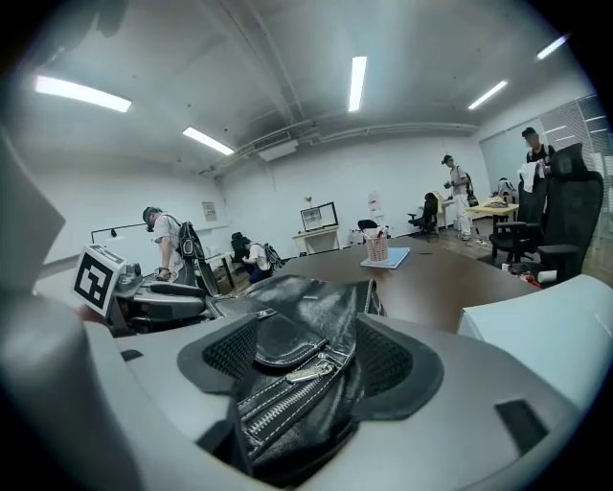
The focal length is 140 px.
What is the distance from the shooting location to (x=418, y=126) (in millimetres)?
2411

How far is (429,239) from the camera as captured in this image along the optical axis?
2680 mm

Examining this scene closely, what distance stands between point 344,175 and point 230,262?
13.243 ft

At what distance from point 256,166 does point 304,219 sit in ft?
7.43

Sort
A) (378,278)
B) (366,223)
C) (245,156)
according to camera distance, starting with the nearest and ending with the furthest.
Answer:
(378,278) < (366,223) < (245,156)

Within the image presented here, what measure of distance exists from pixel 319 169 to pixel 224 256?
3.05 meters

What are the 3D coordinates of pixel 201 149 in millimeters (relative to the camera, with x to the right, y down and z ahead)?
(-2424, -2184, 2594)

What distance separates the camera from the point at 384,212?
3275 mm

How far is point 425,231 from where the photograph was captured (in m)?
2.98

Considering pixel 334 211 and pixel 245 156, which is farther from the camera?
pixel 245 156

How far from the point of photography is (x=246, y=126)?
8.422 ft

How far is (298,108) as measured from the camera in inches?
97.39

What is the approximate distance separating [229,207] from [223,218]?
37.4 centimetres

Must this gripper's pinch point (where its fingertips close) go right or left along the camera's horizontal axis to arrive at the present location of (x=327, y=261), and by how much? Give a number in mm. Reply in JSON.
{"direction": "right", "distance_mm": 128}

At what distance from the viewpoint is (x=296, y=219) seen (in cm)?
379.3

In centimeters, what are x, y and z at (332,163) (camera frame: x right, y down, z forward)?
(69.6, -199.7, 335.4)

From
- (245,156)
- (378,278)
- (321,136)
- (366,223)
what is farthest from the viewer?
(245,156)

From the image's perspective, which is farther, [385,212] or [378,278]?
[385,212]

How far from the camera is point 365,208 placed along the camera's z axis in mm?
3372

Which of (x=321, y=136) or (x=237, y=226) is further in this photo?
(x=237, y=226)

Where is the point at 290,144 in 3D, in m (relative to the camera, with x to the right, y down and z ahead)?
(-0.341, -2.294, 2.989)

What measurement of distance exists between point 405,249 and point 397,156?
3743 millimetres

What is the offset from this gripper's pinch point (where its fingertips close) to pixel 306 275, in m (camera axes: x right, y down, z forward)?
(0.014, 0.097, 0.533)

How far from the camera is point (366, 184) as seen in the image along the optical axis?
3.27 m

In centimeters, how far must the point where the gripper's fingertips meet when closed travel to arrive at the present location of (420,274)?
46.6

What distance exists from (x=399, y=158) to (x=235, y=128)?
397.1 cm

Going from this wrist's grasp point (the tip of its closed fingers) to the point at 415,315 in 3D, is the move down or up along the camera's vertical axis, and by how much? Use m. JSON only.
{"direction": "down", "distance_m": 0.102}
